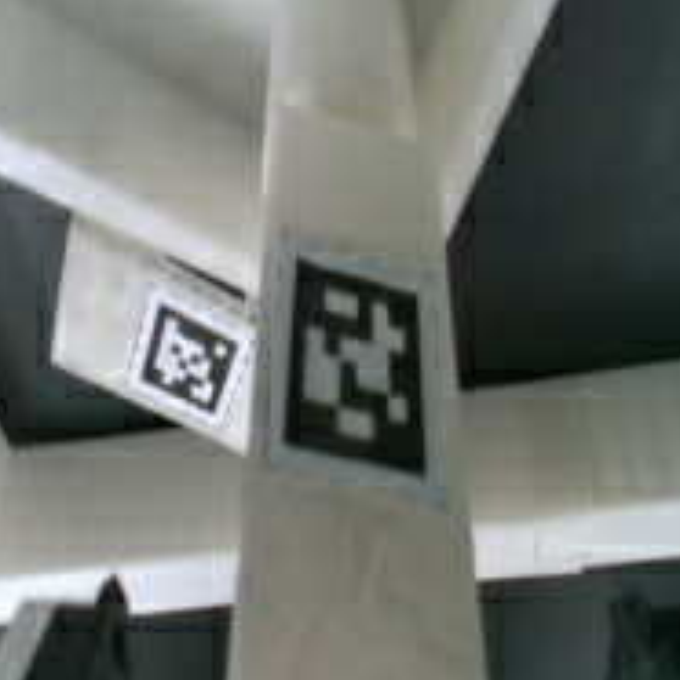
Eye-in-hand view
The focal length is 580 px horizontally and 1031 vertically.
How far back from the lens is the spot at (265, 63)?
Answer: approx. 5.4 inches
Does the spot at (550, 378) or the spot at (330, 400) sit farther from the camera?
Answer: the spot at (550, 378)
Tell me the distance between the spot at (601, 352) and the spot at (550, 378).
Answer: approx. 0.7 inches
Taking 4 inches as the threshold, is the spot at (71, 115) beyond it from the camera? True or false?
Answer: true
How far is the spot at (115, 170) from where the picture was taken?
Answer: approx. 4.7 inches
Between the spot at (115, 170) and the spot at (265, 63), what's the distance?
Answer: approx. 1.5 inches
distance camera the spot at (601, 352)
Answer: approx. 7.6 inches
